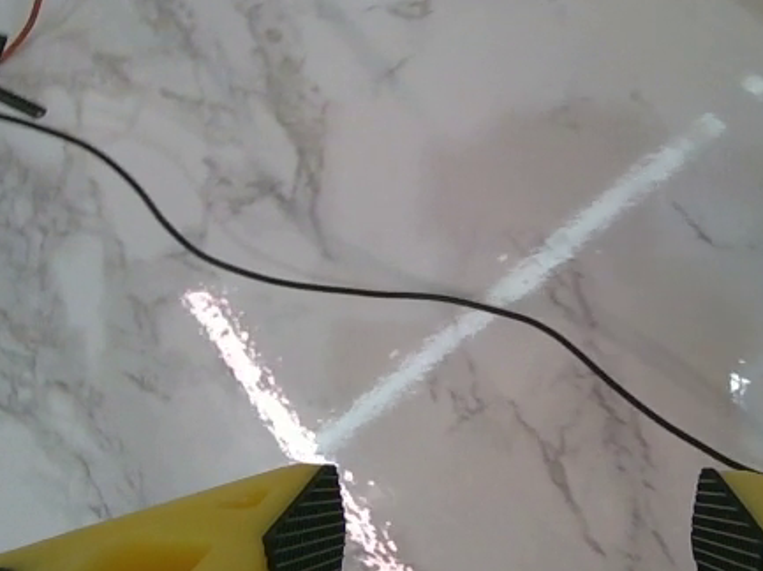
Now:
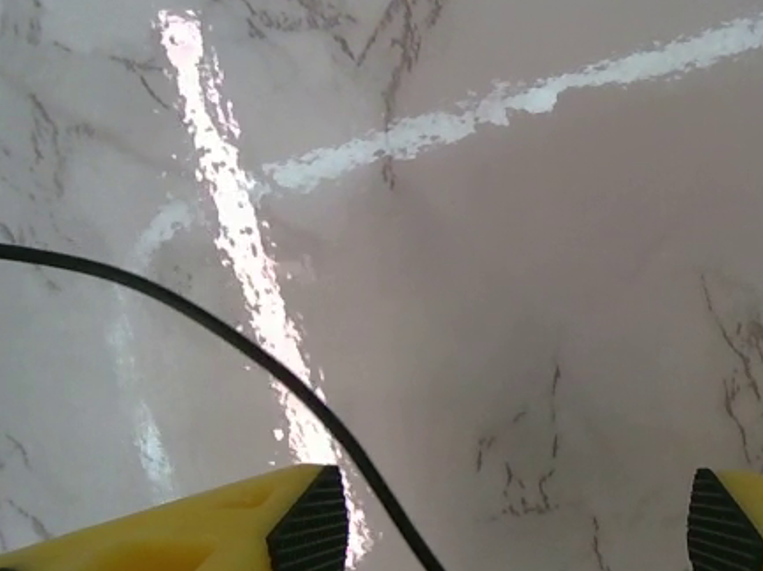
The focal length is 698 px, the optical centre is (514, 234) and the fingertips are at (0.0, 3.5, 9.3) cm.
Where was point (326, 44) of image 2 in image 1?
[272, 201]
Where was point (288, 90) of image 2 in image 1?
[259, 234]
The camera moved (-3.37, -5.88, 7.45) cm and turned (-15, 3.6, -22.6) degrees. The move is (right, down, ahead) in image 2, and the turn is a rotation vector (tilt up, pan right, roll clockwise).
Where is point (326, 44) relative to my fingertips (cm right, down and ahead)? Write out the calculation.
In image 1: (272, 201)
Lens distortion: small
With the camera's turn undone = (272, 201) rotated by (15, -3.6, 22.6) degrees = (277, -98)
Parallax in y = -98 - 44 = -142 px
Pixels from centre = -98 - 234 = -332 px
Depth = (focal length * move down - pixels from centre * move ahead) / parallax = (698 * (-5.88) - (-332) * 7.45) / (-142) = (-4104.24 - (-2473.4)) / (-142) = -1630.84 / (-142) = 11.5 cm
Right of the camera = (x - centre x) * depth / focal length = (326 - 514) * 11.5 / 698 = -3.1 cm
Down from the camera = (y - centre y) * depth / focal length = (44 - 234) * 11.5 / 698 = -3.1 cm
From the fingertips = (right, down, depth) - fingertips = (-3.1, -3.1, 11.5) - (0.0, 3.5, 9.3) = (-3.1, -6.6, 2.2) cm
Would the fingertips close on that exact spot? no
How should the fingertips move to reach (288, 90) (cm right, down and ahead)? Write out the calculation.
In image 1: (259, 234)
Lens distortion: small
With the camera's turn undone = (259, 234) rotated by (15, -3.6, 22.6) degrees = (252, -68)
Parallax in y = -68 - 90 = -158 px
Pixels from centre = -68 - 234 = -302 px
Depth = (focal length * move down - pixels from centre * move ahead) / parallax = (698 * (-5.88) - (-302) * 7.45) / (-158) = (-4104.24 - (-2249.9)) / (-158) = -1854.34 / (-158) = 11.7 cm
Right of the camera = (x - centre x) * depth / focal length = (288 - 514) * 11.7 / 698 = -3.8 cm
Down from the camera = (y - centre y) * depth / focal length = (90 - 234) * 11.7 / 698 = -2.4 cm
From the fingertips = (right, down, depth) - fingertips = (-3.8, -2.4, 11.7) - (0.0, 3.5, 9.3) = (-3.8, -5.9, 2.4) cm
Would the fingertips close on that exact spot? no
